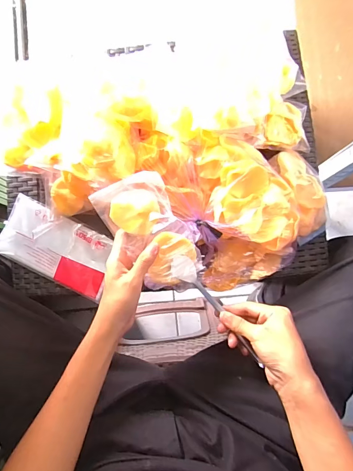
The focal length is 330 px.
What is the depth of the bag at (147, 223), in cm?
42.4
